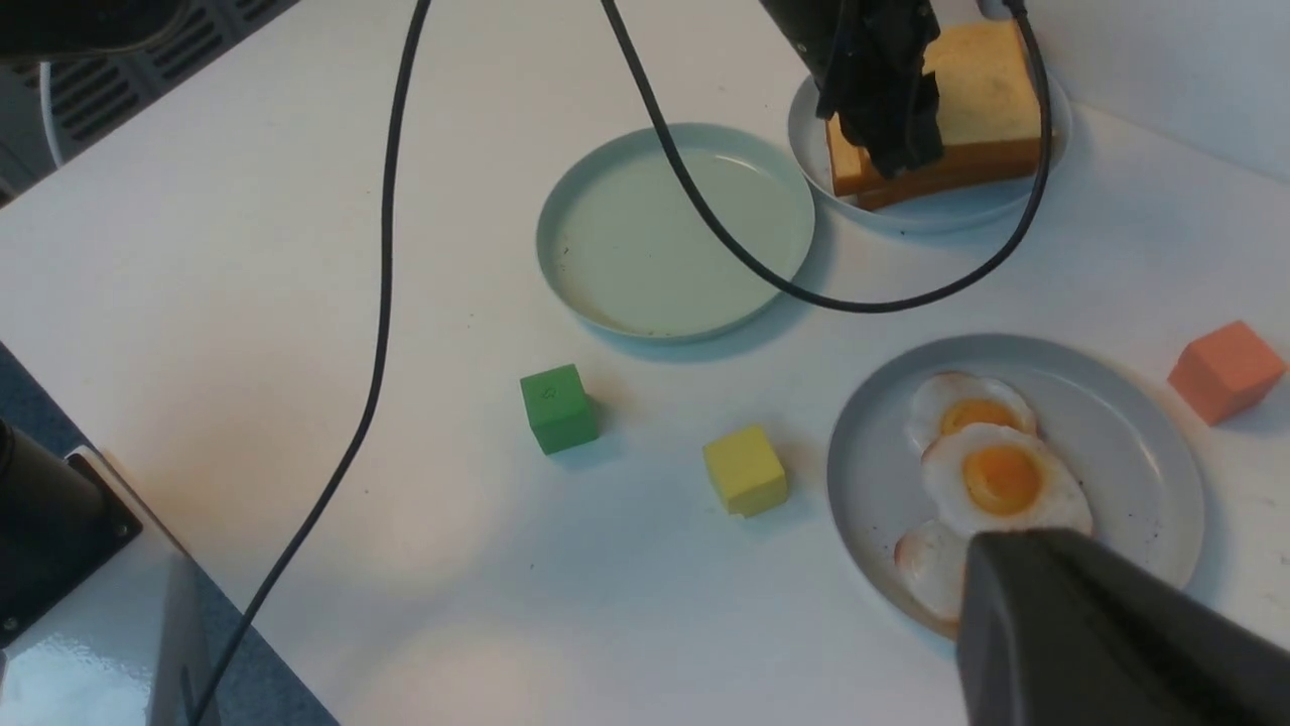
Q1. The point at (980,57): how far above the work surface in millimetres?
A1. About 45 mm

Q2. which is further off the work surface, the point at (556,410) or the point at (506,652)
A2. The point at (556,410)

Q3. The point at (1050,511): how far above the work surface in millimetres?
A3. About 17 mm

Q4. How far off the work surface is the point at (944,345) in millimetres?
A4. About 17 mm

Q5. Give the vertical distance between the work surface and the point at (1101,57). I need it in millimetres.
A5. About 41 mm

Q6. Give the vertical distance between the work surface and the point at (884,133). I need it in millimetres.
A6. About 97 mm

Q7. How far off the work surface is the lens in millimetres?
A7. About 474 mm

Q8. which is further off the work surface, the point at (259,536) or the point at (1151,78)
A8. The point at (1151,78)

